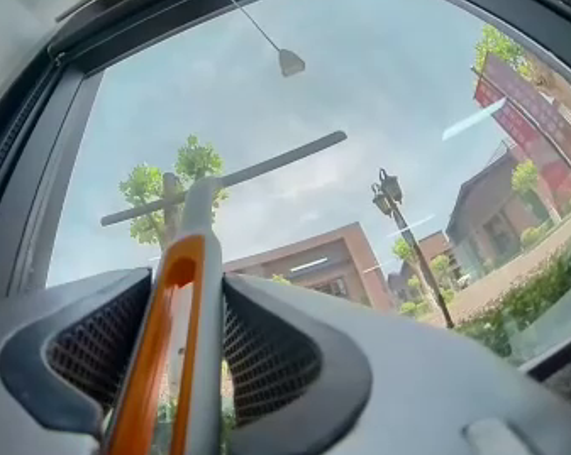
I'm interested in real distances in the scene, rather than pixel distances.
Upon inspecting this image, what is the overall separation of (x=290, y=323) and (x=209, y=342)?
1.18 inches

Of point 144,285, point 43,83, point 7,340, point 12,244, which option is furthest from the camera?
point 43,83

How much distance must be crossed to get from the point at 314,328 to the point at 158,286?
66 millimetres

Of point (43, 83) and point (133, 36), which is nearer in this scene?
point (43, 83)

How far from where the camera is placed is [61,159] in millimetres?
325

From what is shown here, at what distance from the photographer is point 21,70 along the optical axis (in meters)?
0.27

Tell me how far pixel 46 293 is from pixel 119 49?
1.899ft

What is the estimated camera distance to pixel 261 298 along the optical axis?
3.50 inches

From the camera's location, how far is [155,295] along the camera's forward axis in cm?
10.1

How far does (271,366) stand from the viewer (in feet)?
0.27

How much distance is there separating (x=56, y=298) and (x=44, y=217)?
1.158 ft

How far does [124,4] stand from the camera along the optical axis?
321mm

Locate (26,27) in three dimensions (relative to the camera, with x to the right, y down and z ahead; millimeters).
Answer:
(-580, -438, 266)

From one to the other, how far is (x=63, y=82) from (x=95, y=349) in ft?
1.89

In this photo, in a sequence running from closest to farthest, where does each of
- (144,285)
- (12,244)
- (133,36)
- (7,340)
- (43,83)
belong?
1. (7,340)
2. (144,285)
3. (12,244)
4. (43,83)
5. (133,36)

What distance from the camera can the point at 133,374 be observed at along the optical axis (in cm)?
7.8

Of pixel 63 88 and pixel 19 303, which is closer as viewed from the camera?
pixel 19 303

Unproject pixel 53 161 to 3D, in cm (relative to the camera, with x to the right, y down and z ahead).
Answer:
(-38.1, -8.8, 30.6)

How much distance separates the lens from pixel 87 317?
61 millimetres

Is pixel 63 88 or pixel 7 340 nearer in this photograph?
pixel 7 340

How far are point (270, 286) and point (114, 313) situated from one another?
0.06 m

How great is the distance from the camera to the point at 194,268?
109 millimetres

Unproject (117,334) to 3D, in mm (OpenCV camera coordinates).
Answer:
(-57, 44, 83)
